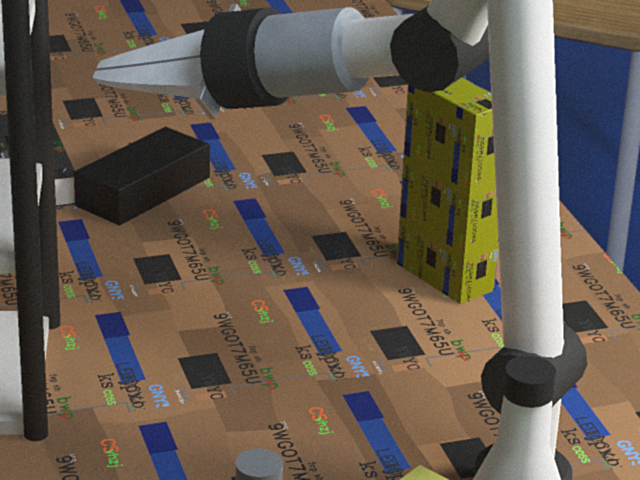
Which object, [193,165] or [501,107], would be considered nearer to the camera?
[501,107]

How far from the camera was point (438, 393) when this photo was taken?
1.51 m

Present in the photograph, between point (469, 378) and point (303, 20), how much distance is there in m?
0.35

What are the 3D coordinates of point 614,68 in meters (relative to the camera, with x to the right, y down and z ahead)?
(0.577, -0.336, 3.714)

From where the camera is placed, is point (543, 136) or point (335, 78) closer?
point (543, 136)

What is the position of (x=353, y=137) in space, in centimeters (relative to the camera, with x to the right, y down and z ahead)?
(3.3, -10.2, 189.3)

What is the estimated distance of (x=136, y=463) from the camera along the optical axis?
1.41m

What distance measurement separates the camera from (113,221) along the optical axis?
1.72m

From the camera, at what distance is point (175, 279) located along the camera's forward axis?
1643 mm

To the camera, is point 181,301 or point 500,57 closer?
point 500,57

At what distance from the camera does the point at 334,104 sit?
195.7 centimetres

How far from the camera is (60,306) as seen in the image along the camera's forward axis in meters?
1.60

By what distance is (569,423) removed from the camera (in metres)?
1.48

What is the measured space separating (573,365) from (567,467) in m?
0.09

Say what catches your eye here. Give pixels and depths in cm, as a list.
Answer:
- box [449,191]: 158.9 cm

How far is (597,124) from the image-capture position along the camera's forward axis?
11.465 ft

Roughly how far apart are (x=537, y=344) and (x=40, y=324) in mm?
364

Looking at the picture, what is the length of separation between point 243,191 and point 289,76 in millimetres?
460
